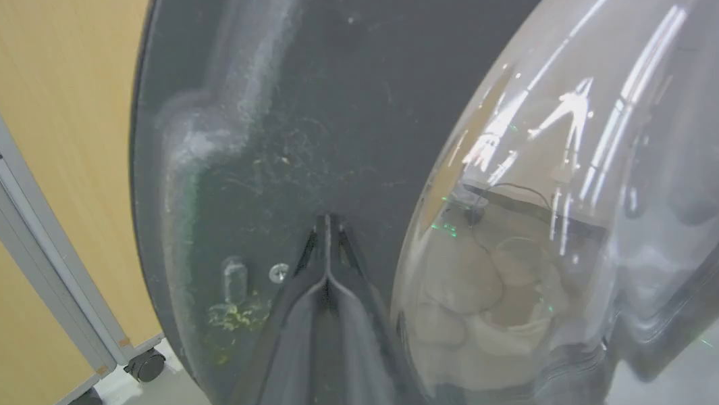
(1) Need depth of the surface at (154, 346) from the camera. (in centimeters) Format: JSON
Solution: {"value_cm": 72.5}
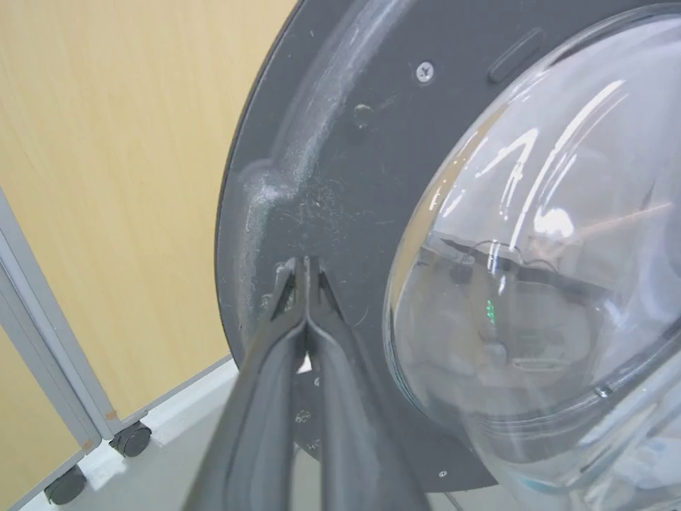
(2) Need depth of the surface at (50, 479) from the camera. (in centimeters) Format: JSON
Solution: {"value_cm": 59.2}
